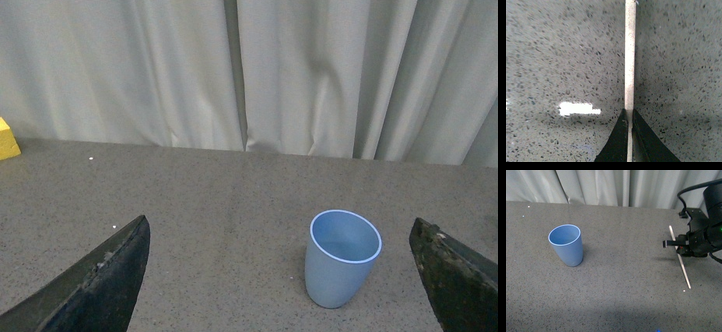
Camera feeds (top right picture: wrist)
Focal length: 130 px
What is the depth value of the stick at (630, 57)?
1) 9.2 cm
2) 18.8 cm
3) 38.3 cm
1
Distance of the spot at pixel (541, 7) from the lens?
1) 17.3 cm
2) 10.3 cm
2
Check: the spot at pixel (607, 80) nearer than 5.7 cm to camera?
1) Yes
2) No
2
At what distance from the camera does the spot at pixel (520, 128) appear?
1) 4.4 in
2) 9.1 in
1
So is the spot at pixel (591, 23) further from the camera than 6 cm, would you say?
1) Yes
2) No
1
